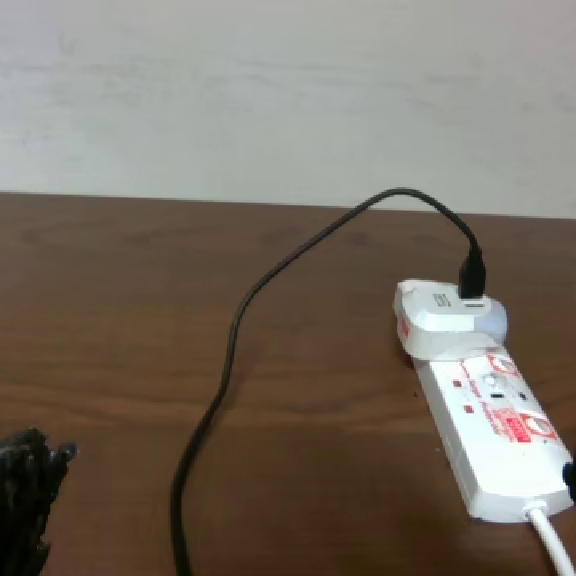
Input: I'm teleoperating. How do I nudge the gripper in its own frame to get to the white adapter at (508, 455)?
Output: right by 11.1 cm; down by 12.6 cm; forward by 14.3 cm
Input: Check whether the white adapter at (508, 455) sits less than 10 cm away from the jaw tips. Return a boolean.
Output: false
